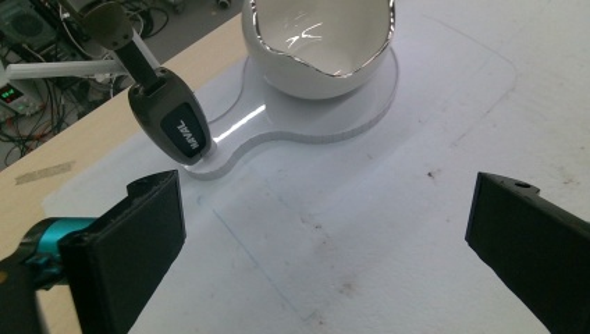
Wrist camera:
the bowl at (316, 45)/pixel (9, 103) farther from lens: pixel (9, 103)
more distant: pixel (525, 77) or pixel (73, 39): pixel (73, 39)
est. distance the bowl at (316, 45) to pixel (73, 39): 1272 millimeters
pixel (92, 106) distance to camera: 1181 millimeters
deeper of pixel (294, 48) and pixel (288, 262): pixel (294, 48)
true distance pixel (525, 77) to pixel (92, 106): 1362 millimeters
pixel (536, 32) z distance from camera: 336 millimeters
